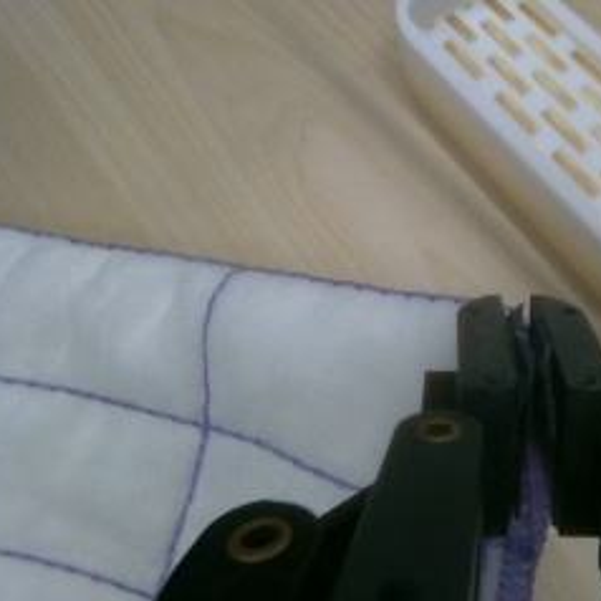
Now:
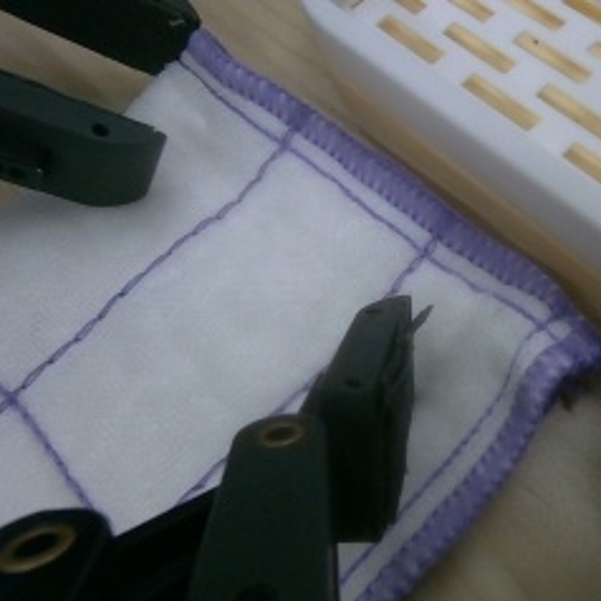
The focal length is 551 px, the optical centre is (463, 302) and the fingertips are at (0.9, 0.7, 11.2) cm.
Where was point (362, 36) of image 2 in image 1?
[432, 52]
